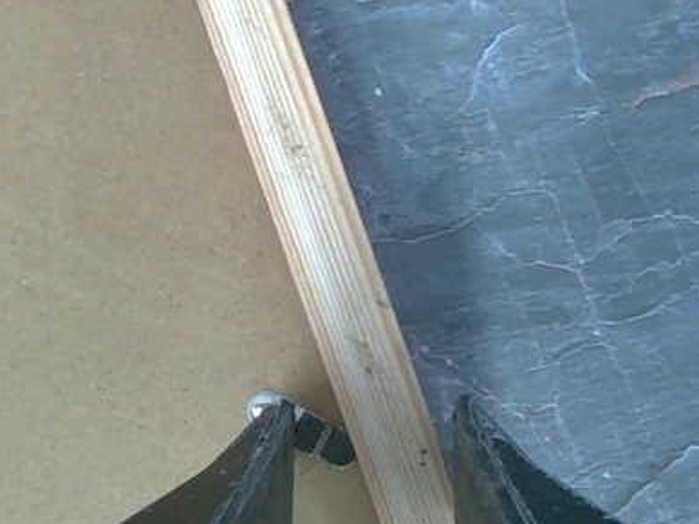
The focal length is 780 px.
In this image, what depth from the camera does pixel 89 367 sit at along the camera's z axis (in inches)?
6.41

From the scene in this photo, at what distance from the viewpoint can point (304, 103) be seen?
6.13 inches

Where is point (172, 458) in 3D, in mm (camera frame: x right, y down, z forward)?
(-37, 41, 162)

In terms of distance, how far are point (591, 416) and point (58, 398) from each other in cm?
11.2

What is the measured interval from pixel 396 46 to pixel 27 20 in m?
0.076

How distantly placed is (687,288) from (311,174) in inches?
3.24

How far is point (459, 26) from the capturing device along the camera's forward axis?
167 millimetres

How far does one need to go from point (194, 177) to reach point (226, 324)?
0.101ft

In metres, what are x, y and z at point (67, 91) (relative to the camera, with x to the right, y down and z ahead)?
(-0.057, -0.035, 0.166)

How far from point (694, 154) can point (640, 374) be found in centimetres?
4.8

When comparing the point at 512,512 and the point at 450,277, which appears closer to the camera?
the point at 512,512

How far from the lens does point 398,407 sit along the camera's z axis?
0.492 feet

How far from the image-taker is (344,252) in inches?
6.04

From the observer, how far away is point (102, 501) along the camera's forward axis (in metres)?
0.161

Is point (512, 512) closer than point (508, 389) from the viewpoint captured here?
Yes

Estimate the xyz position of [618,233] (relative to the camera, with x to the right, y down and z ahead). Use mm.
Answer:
(57, -6, 164)

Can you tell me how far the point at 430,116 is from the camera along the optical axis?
0.544ft

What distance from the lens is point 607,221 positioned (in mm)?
164

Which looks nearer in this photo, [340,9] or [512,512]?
[512,512]

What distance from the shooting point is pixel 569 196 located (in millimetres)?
164

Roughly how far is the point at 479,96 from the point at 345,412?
0.071 metres
